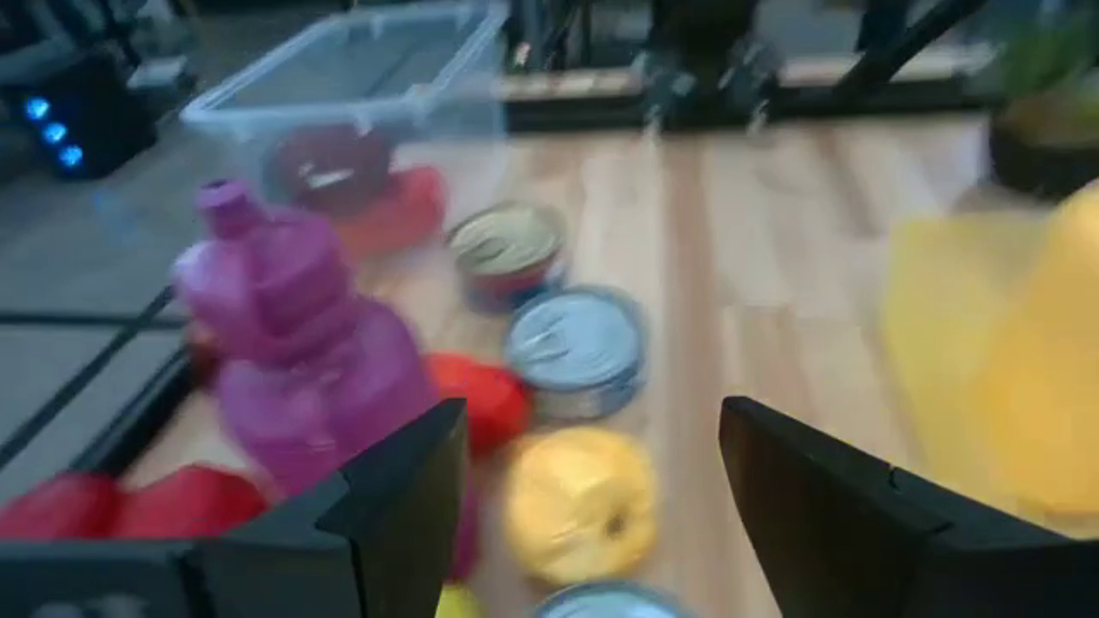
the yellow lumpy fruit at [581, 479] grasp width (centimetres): 6.6
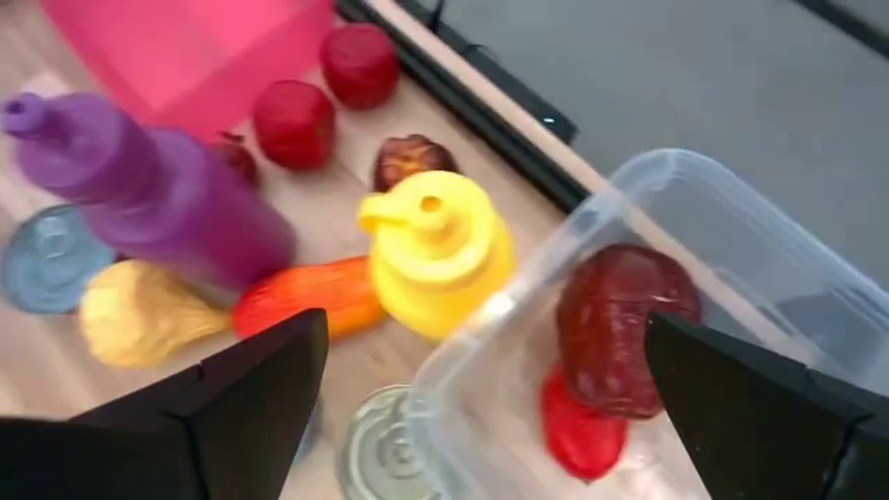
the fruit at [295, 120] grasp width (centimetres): 5.9
